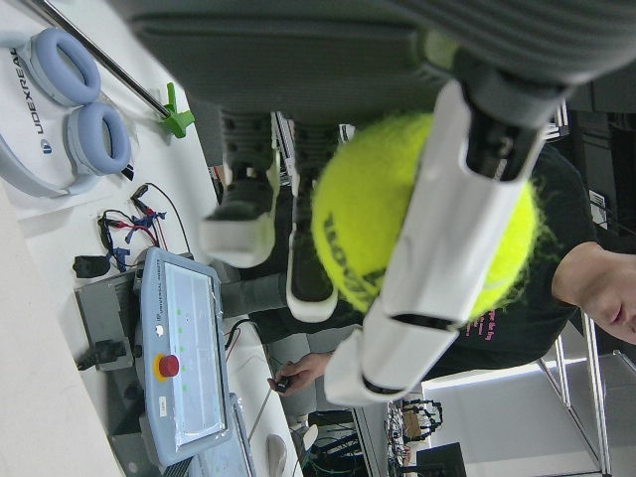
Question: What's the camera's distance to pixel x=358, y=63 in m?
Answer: 0.081

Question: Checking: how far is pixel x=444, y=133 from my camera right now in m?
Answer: 0.074

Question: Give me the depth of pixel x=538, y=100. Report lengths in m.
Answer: 0.065

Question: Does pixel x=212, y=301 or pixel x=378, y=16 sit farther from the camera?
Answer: pixel x=212, y=301

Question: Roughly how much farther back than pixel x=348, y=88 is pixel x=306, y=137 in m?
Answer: 0.055

